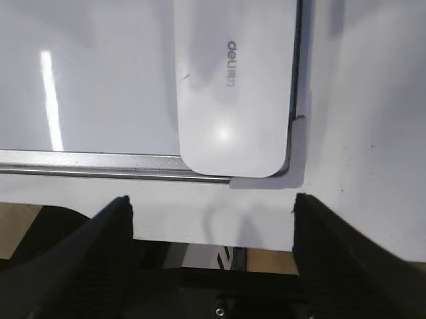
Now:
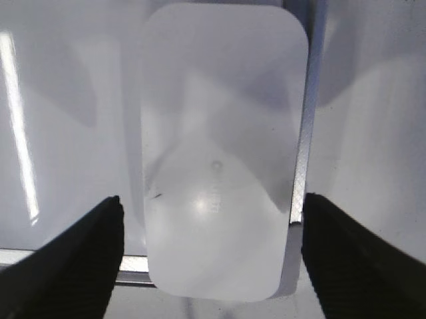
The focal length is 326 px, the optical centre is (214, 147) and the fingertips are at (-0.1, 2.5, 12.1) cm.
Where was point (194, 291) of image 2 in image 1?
[216, 166]
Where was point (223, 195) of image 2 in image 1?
[236, 72]
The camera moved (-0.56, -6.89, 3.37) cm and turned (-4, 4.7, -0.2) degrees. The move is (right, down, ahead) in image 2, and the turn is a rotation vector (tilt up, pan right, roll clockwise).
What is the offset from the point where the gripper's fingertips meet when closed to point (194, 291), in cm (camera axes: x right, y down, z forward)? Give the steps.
In image 1: (216, 166)
Lens distortion: small
With the camera's turn undone = (216, 166) rotated by (4, -4.7, 0.2) degrees = (189, 143)
Shift in y = 143 − 291 = -148 px
Pixels from centre = 143 − 147 = -4 px
Depth = (focal length × move down − pixels from centre × move ahead) ÷ shift = (326 × (-6.89) − (-4) × 3.37) ÷ (-148) = (-2246.14 − (-13.48)) ÷ (-148) = -2232.66 ÷ (-148) = 15.1 cm
Right of the camera = (x − centre x) × depth ÷ focal length = (194 − 214) × 15.1 ÷ 326 = -0.9 cm
Down from the camera = (y − centre y) × depth ÷ focal length = (291 − 147) × 15.1 ÷ 326 = 6.7 cm
Offset = (right, down, depth) − fingertips = (-0.9, 6.7, 15.1) − (-0.1, 2.5, 12.1) = (-0.8, 4.2, 3.0) cm
Between the fingers? no
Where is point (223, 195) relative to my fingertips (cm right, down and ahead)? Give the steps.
In image 1: (236, 72)
Lens distortion: small
With the camera's turn undone = (236, 72) rotated by (4, -4.7, 0.2) degrees = (210, 48)
Shift in y = 48 − 195 = -147 px
Pixels from centre = 48 − 147 = -99 px
Depth = (focal length × move down − pixels from centre × move ahead) ÷ shift = (326 × (-6.89) − (-99) × 3.37) ÷ (-147) = (-2246.14 − (-333.63)) ÷ (-147) = -1912.51 ÷ (-147) = 13.0 cm
Right of the camera = (x − centre x) × depth ÷ focal length = (223 − 214) × 13.0 ÷ 326 = 0.4 cm
Down from the camera = (y − centre y) × depth ÷ focal length = (195 − 147) × 13.0 ÷ 326 = 1.9 cm
Offset = (right, down, depth) − fingertips = (0.4, 1.9, 13.0) − (-0.1, 2.5, 12.1) = (0.5, -0.6, 0.9) cm
Between the fingers? maybe
